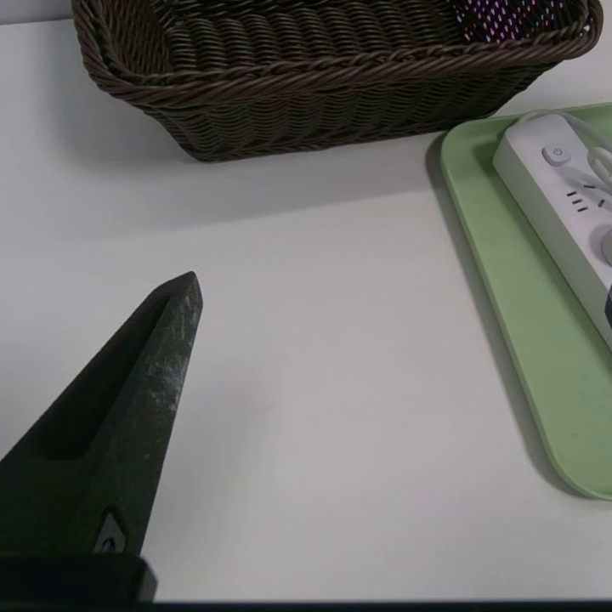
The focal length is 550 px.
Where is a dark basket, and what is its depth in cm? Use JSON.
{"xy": [263, 77], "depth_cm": 27.9}
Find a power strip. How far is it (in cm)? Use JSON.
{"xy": [581, 219], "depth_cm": 33.9}
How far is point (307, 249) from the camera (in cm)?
35.4
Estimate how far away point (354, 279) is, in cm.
34.7
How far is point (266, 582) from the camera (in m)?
0.270
